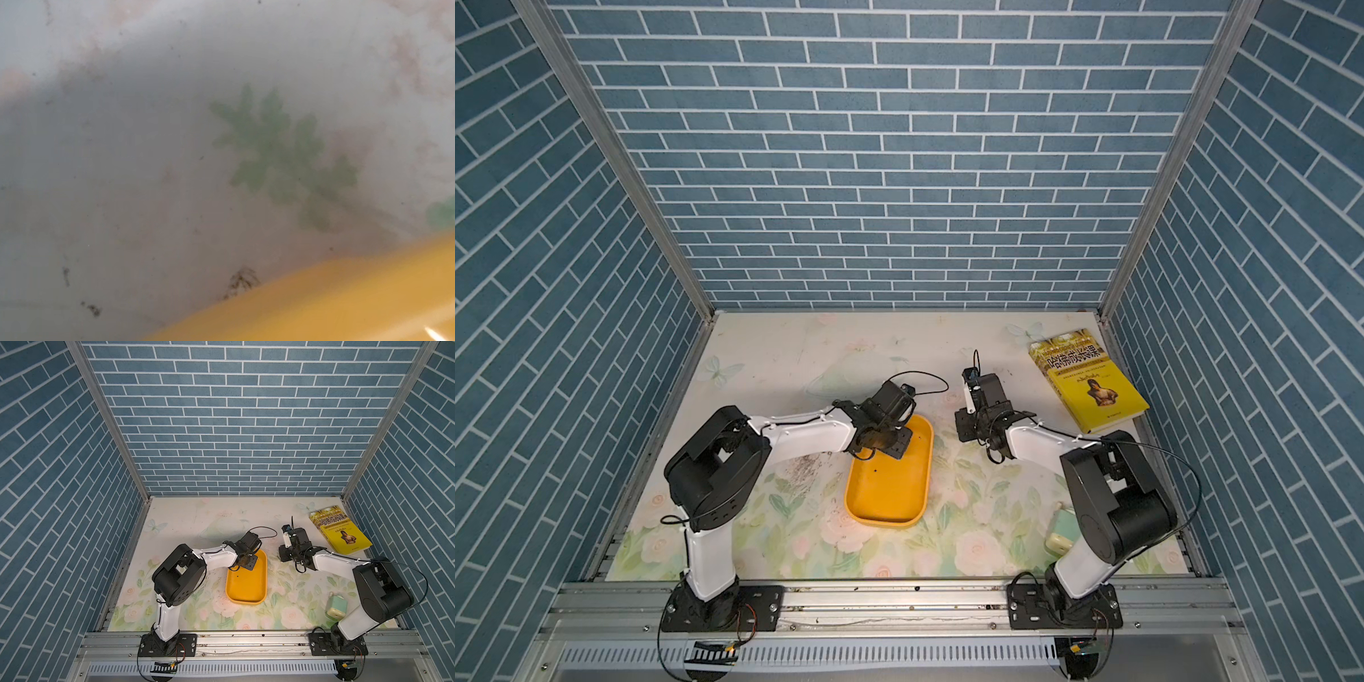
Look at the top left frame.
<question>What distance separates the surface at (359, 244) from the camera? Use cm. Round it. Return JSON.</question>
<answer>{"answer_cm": 10}</answer>
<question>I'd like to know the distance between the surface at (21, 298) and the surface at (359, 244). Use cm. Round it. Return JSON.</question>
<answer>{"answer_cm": 7}</answer>
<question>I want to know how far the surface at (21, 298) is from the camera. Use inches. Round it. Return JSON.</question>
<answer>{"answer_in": 4}</answer>
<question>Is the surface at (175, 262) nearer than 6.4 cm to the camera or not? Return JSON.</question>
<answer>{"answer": false}</answer>
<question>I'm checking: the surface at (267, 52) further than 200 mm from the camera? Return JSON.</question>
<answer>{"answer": false}</answer>
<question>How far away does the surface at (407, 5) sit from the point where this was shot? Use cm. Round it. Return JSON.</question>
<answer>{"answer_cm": 11}</answer>
